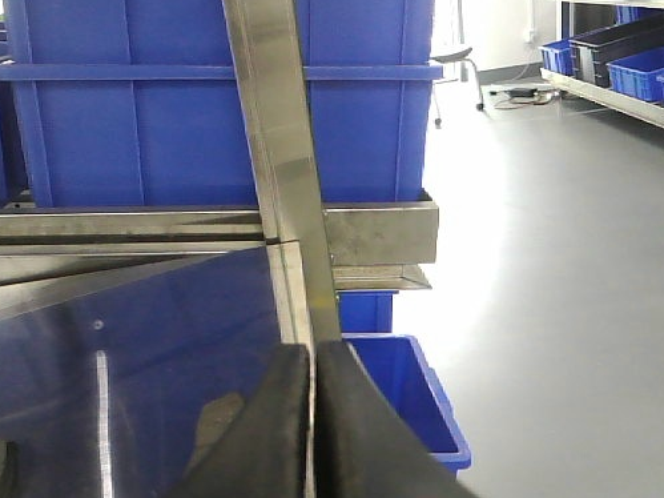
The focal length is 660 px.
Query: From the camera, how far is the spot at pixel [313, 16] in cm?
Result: Around 70.6 centimeters.
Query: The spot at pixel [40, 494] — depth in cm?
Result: Around 36.1 centimeters.
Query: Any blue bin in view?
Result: Yes.
